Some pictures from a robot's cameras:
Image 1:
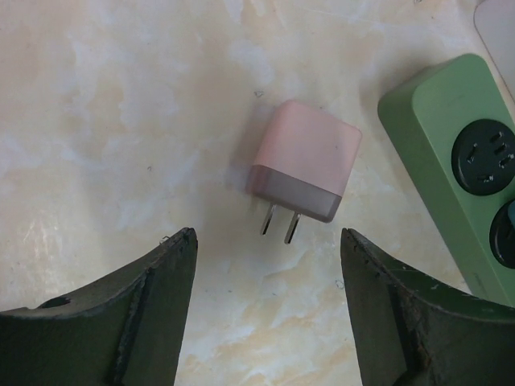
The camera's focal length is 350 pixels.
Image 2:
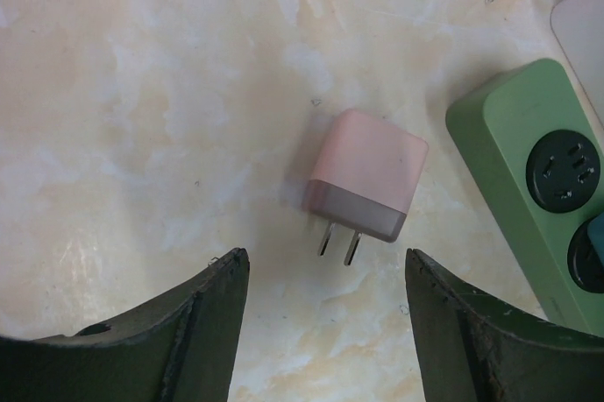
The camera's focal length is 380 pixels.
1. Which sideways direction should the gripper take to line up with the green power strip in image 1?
Right.
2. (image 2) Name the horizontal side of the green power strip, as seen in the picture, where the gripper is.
Left.
